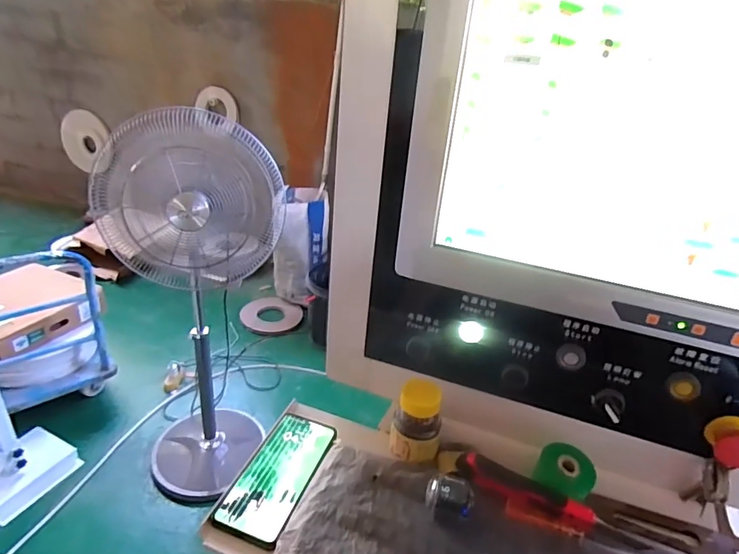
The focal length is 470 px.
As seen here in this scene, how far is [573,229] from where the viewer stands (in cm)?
47.0

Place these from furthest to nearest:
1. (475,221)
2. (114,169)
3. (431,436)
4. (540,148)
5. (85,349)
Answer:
(85,349), (114,169), (431,436), (475,221), (540,148)

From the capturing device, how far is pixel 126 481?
5.409 feet

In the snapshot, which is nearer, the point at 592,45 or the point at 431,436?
the point at 592,45

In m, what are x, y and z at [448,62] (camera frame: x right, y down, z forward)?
(0.073, -0.199, 0.434)

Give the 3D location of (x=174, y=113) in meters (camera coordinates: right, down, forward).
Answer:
(-0.488, -0.408, 1.168)

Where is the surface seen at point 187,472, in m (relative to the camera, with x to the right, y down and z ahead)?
(-0.655, 0.706, 1.689)

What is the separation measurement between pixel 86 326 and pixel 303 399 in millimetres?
929

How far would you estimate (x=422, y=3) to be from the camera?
42.5 cm

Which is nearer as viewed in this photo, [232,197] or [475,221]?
[475,221]

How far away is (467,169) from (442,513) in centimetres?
35.3

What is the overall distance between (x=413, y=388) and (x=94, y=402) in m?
1.853

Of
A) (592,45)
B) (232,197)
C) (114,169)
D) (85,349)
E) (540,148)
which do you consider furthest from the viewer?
(85,349)

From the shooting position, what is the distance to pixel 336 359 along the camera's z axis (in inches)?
24.20

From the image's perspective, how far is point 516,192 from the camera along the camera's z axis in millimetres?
475

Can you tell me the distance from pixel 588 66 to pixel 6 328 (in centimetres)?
196.1

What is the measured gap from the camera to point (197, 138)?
47.42 inches

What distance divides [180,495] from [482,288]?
1555mm

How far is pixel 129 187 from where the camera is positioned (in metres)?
1.166

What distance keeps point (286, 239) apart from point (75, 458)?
1.369 metres

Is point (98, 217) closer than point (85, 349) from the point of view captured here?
Yes

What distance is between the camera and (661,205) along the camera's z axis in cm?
42.5

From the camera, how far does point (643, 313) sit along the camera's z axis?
461 mm
